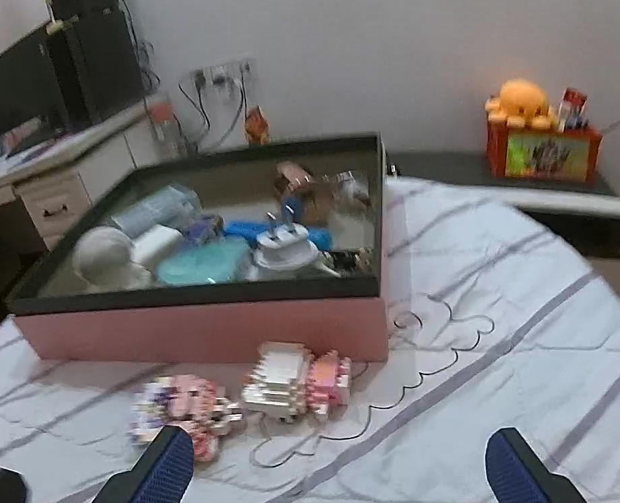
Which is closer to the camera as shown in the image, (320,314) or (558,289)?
(320,314)

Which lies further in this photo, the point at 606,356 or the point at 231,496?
the point at 606,356

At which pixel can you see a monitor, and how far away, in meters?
[27,97], 1.312 meters

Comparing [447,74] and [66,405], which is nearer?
[66,405]

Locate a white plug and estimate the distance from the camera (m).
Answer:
(284,249), 0.241 m

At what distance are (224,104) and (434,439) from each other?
140.6 cm

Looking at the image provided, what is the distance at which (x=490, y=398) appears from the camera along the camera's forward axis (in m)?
0.191

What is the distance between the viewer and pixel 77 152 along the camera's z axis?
1021mm

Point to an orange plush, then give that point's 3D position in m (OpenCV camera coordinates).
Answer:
(523, 108), at (0.567, -0.416, 0.985)

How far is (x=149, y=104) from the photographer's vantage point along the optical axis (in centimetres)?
133.4

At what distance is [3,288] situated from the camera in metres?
1.870

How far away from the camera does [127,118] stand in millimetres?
1224

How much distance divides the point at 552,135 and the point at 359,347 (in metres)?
1.067

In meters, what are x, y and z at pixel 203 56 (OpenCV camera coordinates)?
(-0.374, -0.691, 1.311)

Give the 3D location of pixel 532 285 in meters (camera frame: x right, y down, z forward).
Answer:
(0.152, 0.019, 0.256)

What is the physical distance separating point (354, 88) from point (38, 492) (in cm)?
132.3

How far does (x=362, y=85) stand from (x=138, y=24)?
84.5 cm

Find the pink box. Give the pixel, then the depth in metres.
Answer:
(209, 330), 0.234 metres

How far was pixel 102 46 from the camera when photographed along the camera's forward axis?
1124 mm

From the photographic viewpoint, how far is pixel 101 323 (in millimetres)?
247

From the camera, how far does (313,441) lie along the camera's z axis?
0.191 m
